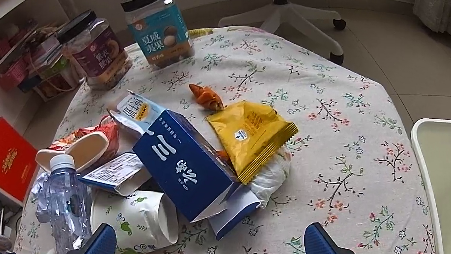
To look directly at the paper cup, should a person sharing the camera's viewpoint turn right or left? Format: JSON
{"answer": "left"}
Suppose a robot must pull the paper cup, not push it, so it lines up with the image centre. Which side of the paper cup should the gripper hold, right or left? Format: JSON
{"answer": "right"}
